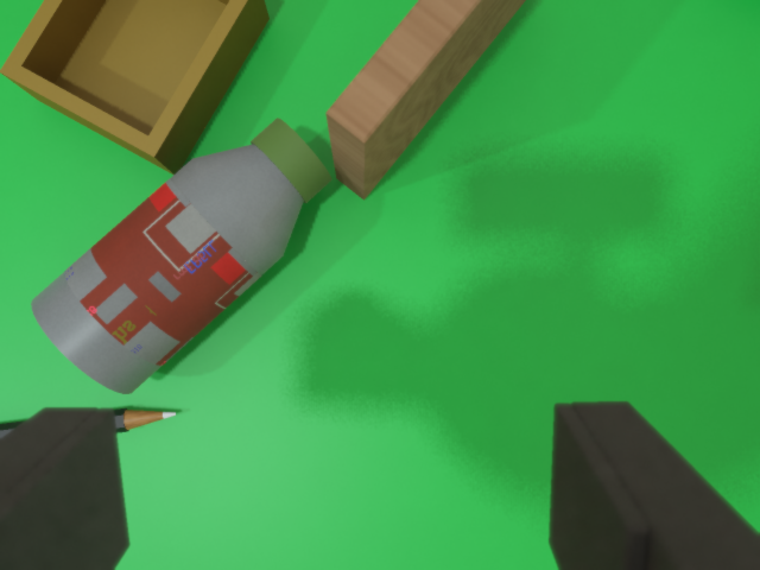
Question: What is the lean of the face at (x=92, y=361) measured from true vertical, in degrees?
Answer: 62 degrees

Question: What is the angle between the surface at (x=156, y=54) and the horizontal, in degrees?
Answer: 0 degrees

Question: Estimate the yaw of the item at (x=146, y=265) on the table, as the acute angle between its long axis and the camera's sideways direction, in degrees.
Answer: 43 degrees

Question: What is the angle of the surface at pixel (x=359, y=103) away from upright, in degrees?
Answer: 90 degrees

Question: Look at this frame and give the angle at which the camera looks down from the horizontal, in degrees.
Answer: 85 degrees

